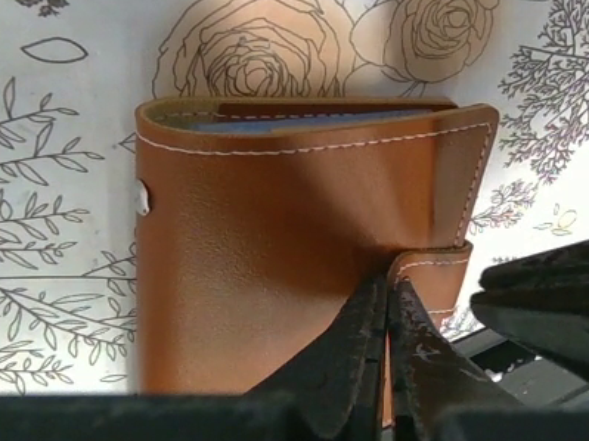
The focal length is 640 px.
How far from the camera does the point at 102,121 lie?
121 millimetres

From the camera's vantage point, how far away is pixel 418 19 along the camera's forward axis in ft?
0.43

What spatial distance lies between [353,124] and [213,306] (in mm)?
47

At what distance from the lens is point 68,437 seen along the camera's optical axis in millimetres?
35

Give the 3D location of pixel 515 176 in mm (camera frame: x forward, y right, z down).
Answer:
(170, 62, -12)

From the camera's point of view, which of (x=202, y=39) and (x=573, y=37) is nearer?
(x=202, y=39)

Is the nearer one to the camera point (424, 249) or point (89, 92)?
point (89, 92)

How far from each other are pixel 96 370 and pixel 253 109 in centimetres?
7.7

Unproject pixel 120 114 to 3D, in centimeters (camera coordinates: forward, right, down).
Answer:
(12.2, -3.1, -1.9)

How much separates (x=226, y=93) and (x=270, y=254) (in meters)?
0.03

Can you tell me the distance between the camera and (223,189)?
121 millimetres

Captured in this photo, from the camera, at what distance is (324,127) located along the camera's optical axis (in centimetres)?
12.4

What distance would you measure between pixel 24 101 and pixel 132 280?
0.05 m

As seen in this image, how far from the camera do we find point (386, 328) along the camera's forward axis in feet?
0.37

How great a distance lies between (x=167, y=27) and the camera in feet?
0.38

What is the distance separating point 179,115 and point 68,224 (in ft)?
0.11

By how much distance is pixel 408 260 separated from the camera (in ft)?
0.49

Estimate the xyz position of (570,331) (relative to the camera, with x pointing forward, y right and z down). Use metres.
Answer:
(0.121, 0.055, 0.022)

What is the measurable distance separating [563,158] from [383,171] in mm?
71

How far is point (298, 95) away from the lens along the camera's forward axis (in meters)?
0.13
